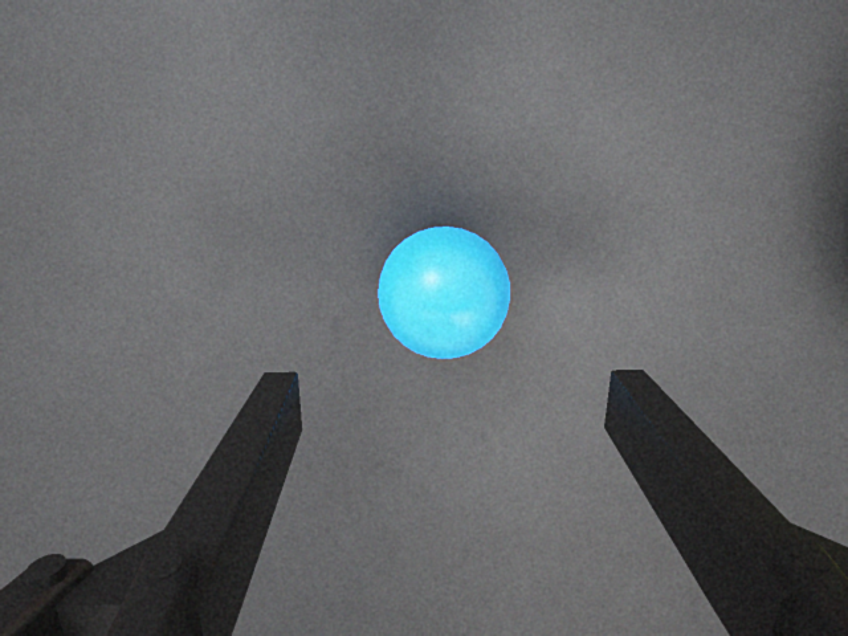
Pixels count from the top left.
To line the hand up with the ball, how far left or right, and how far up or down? left by 0.0 cm and up by 1.3 cm
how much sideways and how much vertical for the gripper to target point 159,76 left by 9.8 cm and up by 7.8 cm
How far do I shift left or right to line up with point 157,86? left by 9.9 cm
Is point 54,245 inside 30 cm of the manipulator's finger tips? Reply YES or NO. YES
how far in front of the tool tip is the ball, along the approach around 4.8 cm
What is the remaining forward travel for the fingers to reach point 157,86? around 9.4 cm
